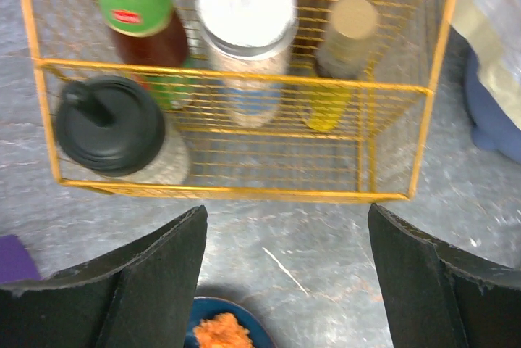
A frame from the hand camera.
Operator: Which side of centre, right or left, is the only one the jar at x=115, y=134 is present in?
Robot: left
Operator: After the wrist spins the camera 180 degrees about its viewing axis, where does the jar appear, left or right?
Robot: right
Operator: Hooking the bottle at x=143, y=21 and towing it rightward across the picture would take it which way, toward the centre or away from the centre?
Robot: toward the centre
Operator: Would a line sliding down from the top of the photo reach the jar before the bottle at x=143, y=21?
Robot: no
